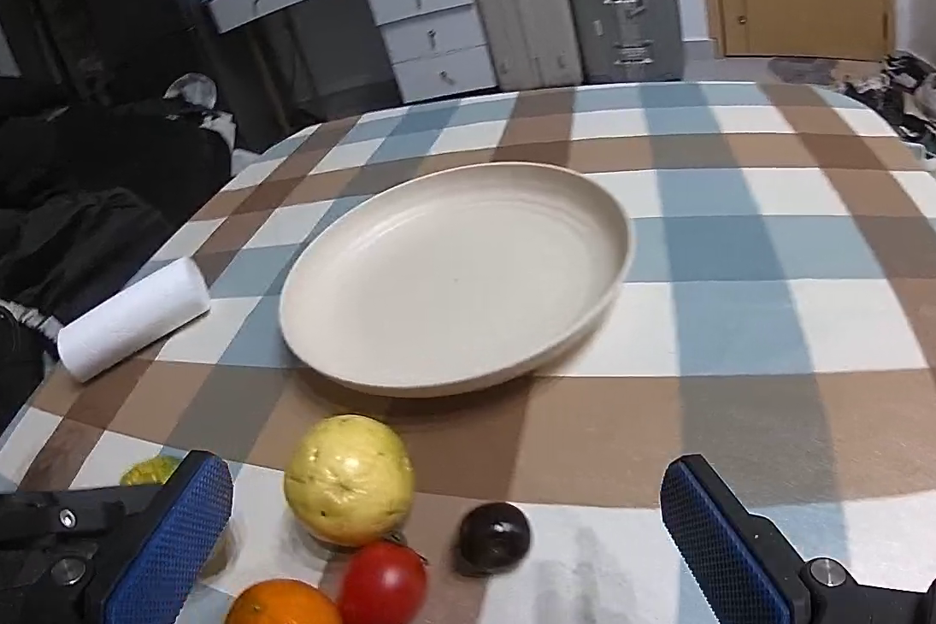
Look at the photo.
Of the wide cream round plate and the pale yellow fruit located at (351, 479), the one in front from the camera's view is the pale yellow fruit.
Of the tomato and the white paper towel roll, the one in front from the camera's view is the tomato.
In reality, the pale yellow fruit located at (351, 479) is 1.8 inches wide.
